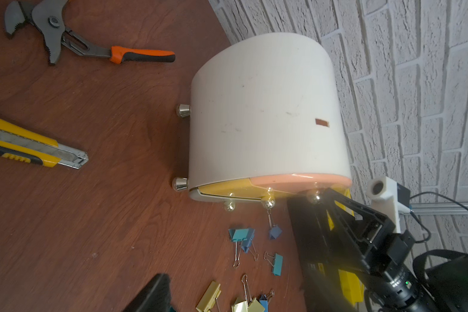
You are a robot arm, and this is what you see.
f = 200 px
**Question:** How far does the TCP still need to travel forward to reach the level of the yellow-and-black utility knife at pixel 34,147? (Unit: m) Leave out the unit.
**Answer:** 0.122

**Question:** Quick one: in the hand's frame, is the yellow-and-black utility knife at pixel 34,147 up or down from the tool line, and how far? (Unit: m) Leave out the unit. Use signs: + is up.
**Answer:** +0.012

**Question:** Sideways, where's the yellow-and-black utility knife at pixel 34,147 compared to the fingertips? (Unit: m) Leave out the unit. Use signs: + is right.
**Answer:** -0.203

